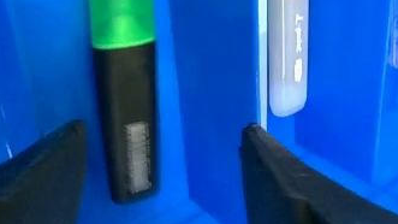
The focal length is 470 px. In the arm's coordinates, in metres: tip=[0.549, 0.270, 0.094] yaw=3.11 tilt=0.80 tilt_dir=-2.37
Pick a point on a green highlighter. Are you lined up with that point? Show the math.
Green highlighter: pixel (123, 78)
Where the gripper would land if it went straight down: (79, 76)
Error right in the image ~ 0.013 m
Error up in the image ~ 0.000 m
Image right, in the arm's axes = (cos(yaw), sin(yaw)) = (cos(3.11), sin(3.11)) = (-1.000, 0.032)
Image up, in the arm's axes = (-sin(yaw), cos(yaw)) = (-0.032, -1.000)
Move = error right * image right + error up * image up = 0.013 * (-1.000, 0.032) + 0.000 * (-0.032, -1.000) = (-0.013, 0.000) m
Goal = tip + move = (0.549, 0.270) + (-0.013, 0.000) = (0.536, 0.270) m
Length of the move = sqrt((-0.013)**2 + 0.000**2) = 0.013 m
Lined up (within 0.02 m)? 0.013 < 0.02, so yes
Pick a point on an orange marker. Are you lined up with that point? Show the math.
Orange marker: pixel (290, 5)
Where the gripper would land if it went straight down: (79, 76)
Error right in the image ~ 0.107 m
Error up in the image ~ 0.020 m
Image right, in the arm's axes = (cos(yaw), sin(yaw)) = (cos(3.11), sin(3.11)) = (-1.000, 0.032)
Image up, in the arm's axes = (-sin(yaw), cos(yaw)) = (-0.032, -1.000)
Move = error right * image right + error up * image up = 0.107 * (-1.000, 0.032) + 0.020 * (-0.032, -1.000) = (-0.108, -0.017) m
Goal = tip + move = (0.549, 0.270) + (-0.108, -0.017) = (0.441, 0.253) m
Length of the move = sqrt((-0.108)**2 + (-0.017)**2) = 0.109 m
Lined up (within 0.02 m)? 0.109 >= 0.02, so no
